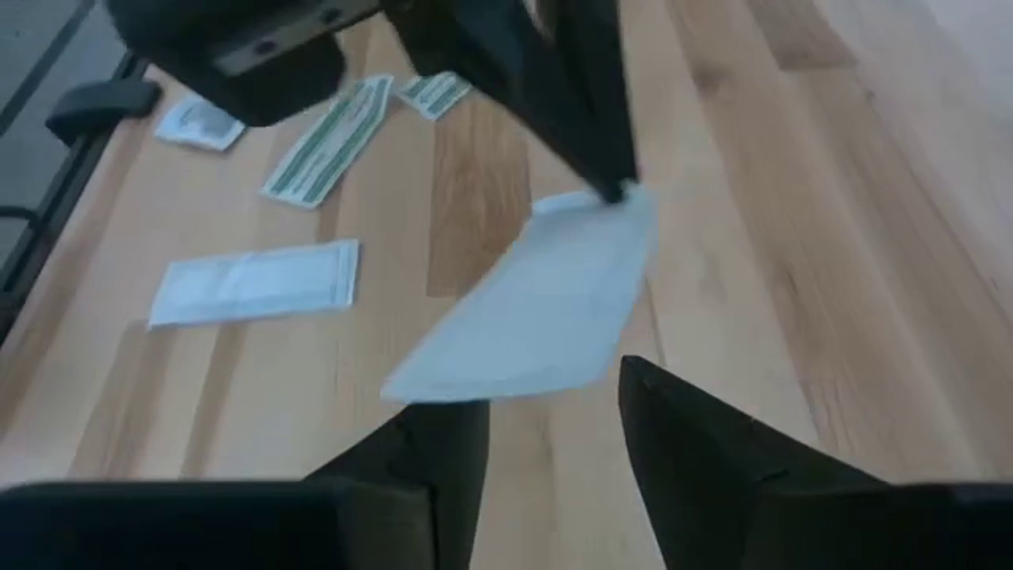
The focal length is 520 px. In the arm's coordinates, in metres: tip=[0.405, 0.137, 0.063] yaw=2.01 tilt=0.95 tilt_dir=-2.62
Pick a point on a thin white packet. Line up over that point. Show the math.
Thin white packet: pixel (535, 331)
Going straight down, the gripper lands at: (561, 373)
Gap right in the image ≈ -0.005 m
Gap up in the image ≈ 0.004 m
Image right, in the arm's axes = (cos(yaw), sin(yaw)) = (cos(2.01), sin(2.01)) = (-0.425, 0.905)
Image up, in the arm's axes = (-sin(yaw), cos(yaw)) = (-0.905, -0.425)
Move = gap right * image right + gap up * image up = -0.005 * (-0.425, 0.905) + 0.004 * (-0.905, -0.425) = (-0.001, -0.006) m
Goal = tip + move = (0.405, 0.137) + (-0.001, -0.006) = (0.404, 0.131) m
Length of the move = sqrt((-0.001)^2 + (-0.006)^2) = 0.006 m
Lined up before moving (within 0.02 m)? 0.006 < 0.02, so yes
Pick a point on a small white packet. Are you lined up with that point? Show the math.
Small white packet: pixel (293, 279)
Going straight down, the gripper lands at: (561, 373)
Gap right in the image ≈ -0.114 m
Gap up in the image ≈ 0.080 m
Image right, in the arm's axes = (cos(yaw), sin(yaw)) = (cos(2.01), sin(2.01)) = (-0.425, 0.905)
Image up, in the arm's axes = (-sin(yaw), cos(yaw)) = (-0.905, -0.425)
Move = gap right * image right + gap up * image up = -0.114 * (-0.425, 0.905) + 0.080 * (-0.905, -0.425) = (-0.024, -0.137) m
Goal = tip + move = (0.405, 0.137) + (-0.024, -0.137) = (0.381, 0.000) m
Length of the move = sqrt((-0.024)^2 + (-0.137)^2) = 0.139 m
Lined up (within 0.02 m)? 0.139 >= 0.02, so no
